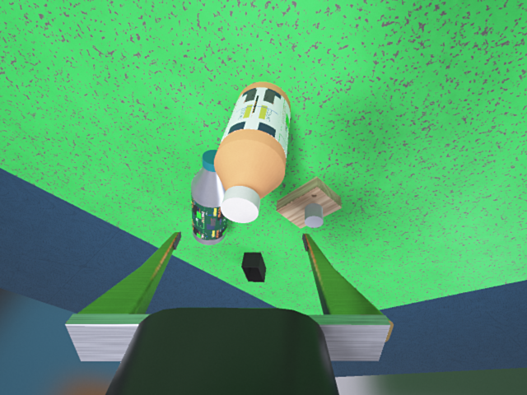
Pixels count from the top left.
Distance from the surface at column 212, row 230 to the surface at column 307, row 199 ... 156 mm
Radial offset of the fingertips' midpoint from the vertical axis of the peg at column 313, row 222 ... 167 mm
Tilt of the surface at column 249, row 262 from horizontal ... 90°
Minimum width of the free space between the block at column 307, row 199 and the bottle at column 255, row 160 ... 95 mm
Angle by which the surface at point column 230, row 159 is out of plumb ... 31°
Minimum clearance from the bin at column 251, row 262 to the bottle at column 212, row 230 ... 107 mm
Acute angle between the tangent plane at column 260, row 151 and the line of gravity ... 31°
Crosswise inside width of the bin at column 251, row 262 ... 34 mm
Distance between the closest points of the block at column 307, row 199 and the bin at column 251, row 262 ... 143 mm
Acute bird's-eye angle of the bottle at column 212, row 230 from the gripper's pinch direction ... 81°
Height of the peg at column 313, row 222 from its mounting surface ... 25 mm
